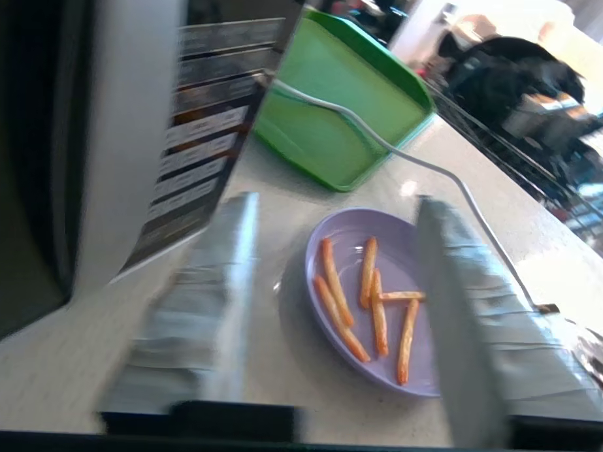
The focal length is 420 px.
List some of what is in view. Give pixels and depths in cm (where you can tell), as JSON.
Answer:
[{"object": "green tray", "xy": [351, 72], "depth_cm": 72.9}, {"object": "white cable", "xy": [430, 166]}]

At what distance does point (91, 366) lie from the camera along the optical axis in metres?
0.253

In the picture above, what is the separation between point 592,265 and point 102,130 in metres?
0.810

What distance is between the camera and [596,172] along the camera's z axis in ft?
3.757

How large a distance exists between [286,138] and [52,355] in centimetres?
35.5

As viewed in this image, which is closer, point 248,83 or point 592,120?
point 248,83

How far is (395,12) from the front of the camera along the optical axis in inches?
65.46

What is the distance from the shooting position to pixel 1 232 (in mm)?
173

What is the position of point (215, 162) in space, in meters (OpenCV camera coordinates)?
(-0.054, -0.039, 0.263)

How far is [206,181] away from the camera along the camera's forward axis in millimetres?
273

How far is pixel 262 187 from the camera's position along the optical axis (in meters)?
0.450

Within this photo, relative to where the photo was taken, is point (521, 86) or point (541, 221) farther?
point (521, 86)

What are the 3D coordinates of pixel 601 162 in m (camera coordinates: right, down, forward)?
(0.789, -0.166, 1.107)

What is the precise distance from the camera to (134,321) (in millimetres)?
287

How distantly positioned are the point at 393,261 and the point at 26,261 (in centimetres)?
35.4

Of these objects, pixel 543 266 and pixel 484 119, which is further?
pixel 484 119

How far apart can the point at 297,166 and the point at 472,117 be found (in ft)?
3.102

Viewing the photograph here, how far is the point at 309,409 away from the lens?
1.040 feet
